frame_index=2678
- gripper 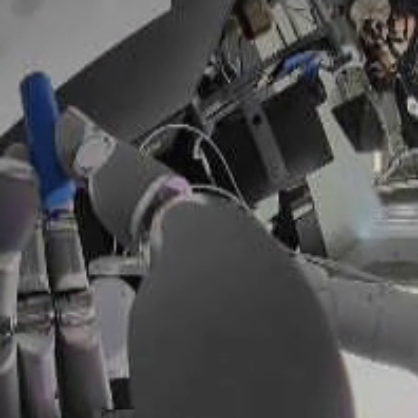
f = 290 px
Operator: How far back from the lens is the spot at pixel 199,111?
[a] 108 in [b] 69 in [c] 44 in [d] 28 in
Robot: c
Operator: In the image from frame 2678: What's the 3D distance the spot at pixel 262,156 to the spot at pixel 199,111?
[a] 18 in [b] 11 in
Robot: b
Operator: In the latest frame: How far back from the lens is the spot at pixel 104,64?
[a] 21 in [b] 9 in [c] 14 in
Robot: b
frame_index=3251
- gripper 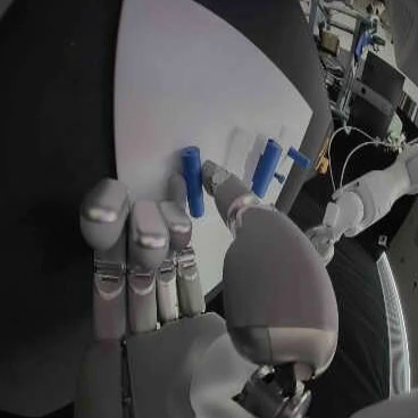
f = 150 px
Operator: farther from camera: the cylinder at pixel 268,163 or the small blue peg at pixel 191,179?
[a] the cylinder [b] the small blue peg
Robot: a
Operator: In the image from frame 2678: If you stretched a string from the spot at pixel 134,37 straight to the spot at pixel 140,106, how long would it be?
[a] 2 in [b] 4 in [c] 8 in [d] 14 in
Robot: c
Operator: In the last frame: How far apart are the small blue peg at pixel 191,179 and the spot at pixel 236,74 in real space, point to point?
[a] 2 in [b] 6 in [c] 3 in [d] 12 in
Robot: c
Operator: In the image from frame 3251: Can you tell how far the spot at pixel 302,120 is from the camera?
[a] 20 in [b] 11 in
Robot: b
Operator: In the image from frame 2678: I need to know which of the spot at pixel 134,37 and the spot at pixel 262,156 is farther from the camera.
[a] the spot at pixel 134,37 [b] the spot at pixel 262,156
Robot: b
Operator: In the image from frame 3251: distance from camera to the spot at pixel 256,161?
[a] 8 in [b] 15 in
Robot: a
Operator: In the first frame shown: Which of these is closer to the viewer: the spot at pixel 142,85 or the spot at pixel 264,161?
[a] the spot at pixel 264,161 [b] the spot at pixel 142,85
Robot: b
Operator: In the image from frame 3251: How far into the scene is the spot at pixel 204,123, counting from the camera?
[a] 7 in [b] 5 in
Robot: b
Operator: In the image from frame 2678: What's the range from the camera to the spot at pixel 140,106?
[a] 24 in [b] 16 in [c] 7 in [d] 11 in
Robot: b
